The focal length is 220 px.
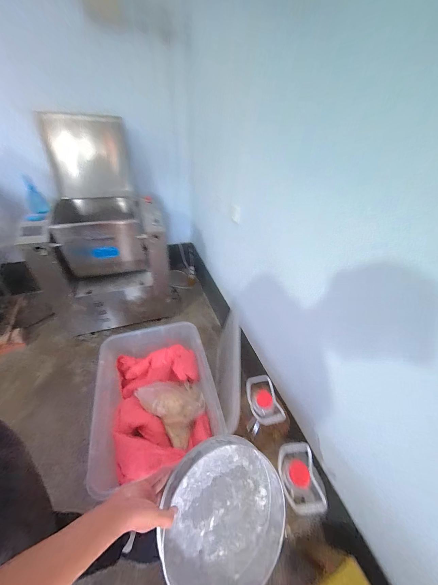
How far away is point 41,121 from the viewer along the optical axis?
56.14 inches

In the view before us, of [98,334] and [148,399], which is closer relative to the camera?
[148,399]

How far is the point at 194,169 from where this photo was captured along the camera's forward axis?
147.4cm

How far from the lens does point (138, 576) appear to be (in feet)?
2.840

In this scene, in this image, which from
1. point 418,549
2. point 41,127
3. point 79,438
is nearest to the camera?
point 418,549

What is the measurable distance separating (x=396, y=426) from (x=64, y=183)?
231.6 centimetres

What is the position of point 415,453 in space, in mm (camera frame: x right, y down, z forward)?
(691, 568, 761)

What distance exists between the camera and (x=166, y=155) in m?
1.570

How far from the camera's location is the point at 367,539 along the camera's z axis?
73.3 centimetres

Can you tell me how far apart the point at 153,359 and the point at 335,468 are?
3.220ft

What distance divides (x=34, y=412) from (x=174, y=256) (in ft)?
5.268

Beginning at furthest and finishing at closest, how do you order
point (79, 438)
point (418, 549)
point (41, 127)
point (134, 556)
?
point (41, 127), point (79, 438), point (134, 556), point (418, 549)

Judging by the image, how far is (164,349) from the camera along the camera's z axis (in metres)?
1.271

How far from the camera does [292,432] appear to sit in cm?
97.4

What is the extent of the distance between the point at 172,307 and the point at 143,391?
32.36 inches

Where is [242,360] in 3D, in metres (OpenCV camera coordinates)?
(0.149, 0.435, 1.382)

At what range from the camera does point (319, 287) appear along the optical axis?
4.077ft

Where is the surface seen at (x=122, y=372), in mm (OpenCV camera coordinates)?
(-541, 448, 1216)

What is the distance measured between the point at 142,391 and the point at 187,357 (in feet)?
0.925

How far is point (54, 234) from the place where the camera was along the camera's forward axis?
119.3cm

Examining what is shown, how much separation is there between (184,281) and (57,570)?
2027 mm

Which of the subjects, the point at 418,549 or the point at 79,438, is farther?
the point at 79,438

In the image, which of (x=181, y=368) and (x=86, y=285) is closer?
(x=181, y=368)
